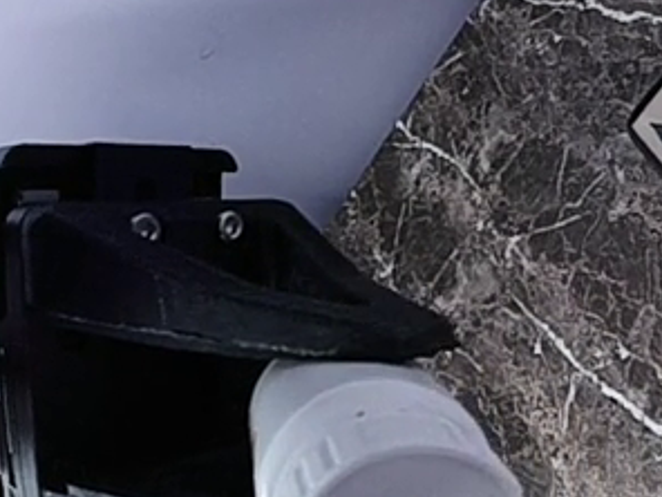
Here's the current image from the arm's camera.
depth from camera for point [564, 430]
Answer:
46.1 cm
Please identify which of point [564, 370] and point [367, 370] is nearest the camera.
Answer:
point [367, 370]
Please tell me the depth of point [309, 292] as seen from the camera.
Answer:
15.0 cm
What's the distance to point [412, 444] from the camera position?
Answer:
8.1 cm
